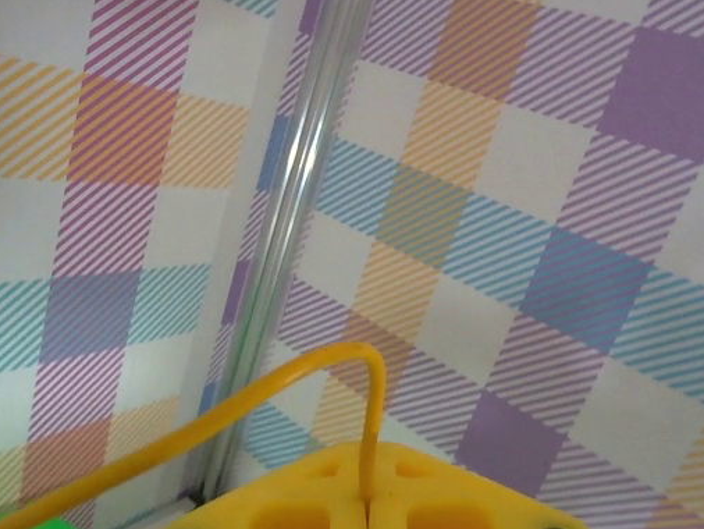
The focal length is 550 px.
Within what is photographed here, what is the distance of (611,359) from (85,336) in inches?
19.08

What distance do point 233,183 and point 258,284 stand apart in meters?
0.139

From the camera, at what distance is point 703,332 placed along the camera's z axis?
1.410ft

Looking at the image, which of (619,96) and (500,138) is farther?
(500,138)

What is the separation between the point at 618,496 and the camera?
476 mm

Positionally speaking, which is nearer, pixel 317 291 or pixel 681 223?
pixel 681 223

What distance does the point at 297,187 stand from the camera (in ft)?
2.076

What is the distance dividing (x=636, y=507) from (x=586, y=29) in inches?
16.40

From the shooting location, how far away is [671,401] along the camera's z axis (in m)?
0.447

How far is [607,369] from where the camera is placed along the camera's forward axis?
475 millimetres

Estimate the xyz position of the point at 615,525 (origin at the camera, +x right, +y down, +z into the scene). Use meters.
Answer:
(0.236, 0.234, 0.479)

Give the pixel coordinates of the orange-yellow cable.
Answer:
(274, 376)

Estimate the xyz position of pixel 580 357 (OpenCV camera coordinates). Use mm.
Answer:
(206, 83, 487)

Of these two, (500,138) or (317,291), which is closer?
(500,138)

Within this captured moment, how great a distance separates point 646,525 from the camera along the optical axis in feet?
1.525

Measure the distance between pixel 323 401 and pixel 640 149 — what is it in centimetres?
43.7

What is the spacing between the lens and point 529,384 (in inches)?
20.33

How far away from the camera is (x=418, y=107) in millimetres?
559
